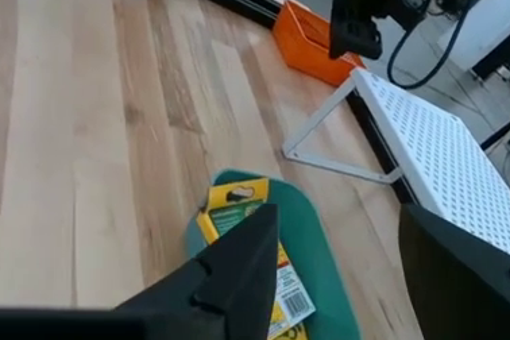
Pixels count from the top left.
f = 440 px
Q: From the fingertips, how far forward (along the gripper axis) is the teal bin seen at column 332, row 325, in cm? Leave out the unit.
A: 16.8
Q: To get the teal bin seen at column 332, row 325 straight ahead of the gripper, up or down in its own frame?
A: down
